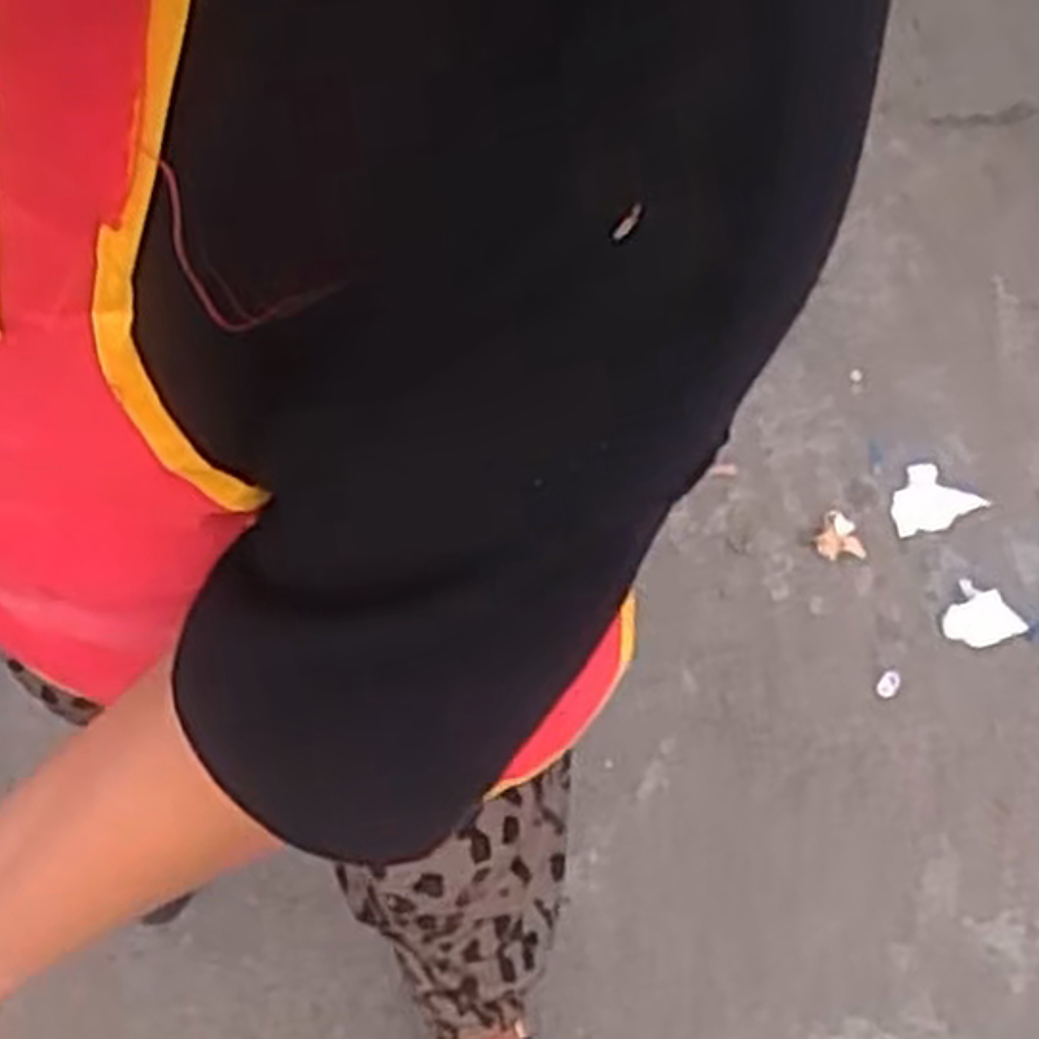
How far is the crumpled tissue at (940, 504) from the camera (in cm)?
150.1
